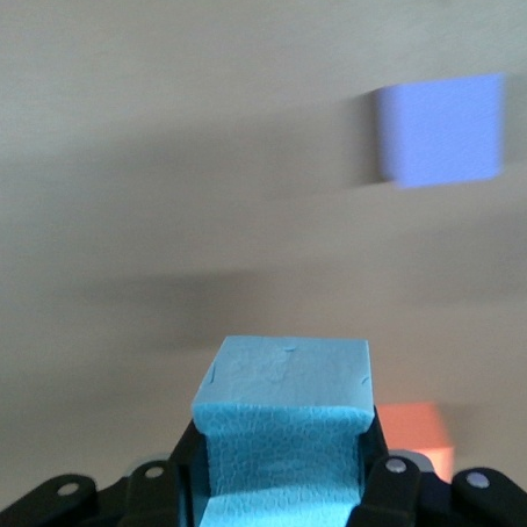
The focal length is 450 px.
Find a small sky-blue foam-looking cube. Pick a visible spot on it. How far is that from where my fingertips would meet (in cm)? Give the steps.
Where the fingertips would meet: at (286, 427), depth ~ 16.4 cm
Small sky-blue foam-looking cube: at (438, 125), depth ~ 26.2 cm
Ahead = object depth - fingertip depth = 26.2 - 16.4 = 9.8 cm
Right of the fingertips ~ 8.2 cm
Down from the fingertips ~ -14.1 cm
Distance = sqrt(ahead**2 + right**2 + down**2) = sqrt(9.8**2 + 8.2**2 + (-14.1)**2) = 19.0 cm
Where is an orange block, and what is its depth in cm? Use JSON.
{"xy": [412, 425], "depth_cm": 37.7}
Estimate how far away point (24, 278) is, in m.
0.347
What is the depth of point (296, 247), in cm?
34.6
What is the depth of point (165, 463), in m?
0.118
